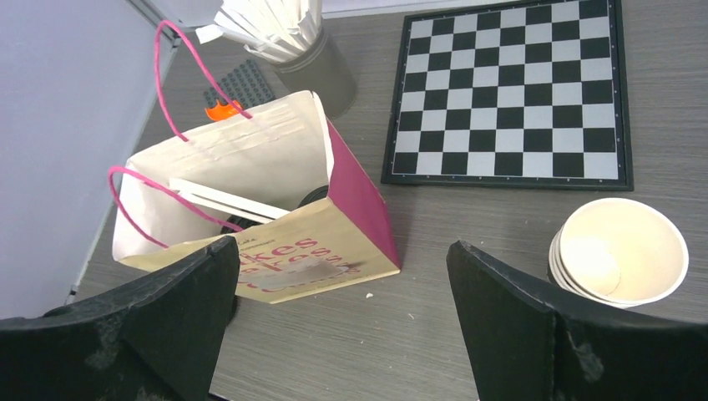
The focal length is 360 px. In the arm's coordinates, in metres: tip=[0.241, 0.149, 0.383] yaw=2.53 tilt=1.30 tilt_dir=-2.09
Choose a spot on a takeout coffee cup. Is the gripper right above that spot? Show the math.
Takeout coffee cup: at (618, 254)
Going straight down, the gripper lands at: (443, 324)
Offset right in the image ≈ 0.166 m
Offset up in the image ≈ 0.038 m
Image right, in the arm's axes = (cos(yaw), sin(yaw)) = (cos(2.53), sin(2.53)) = (-0.819, 0.574)
Image up, in the arm's axes = (-sin(yaw), cos(yaw)) = (-0.574, -0.819)
Move = offset right · image right + offset up · image up = 0.166 · (-0.819, 0.574) + 0.038 · (-0.574, -0.819) = (-0.158, 0.064) m
Goal = tip + move = (0.241, 0.149) + (-0.158, 0.064) = (0.083, 0.213) m
Distance to move = √((-0.158)² + 0.064²) = 0.170 m
Lined up (within 0.02 m)? 0.170 ≥ 0.02, so no
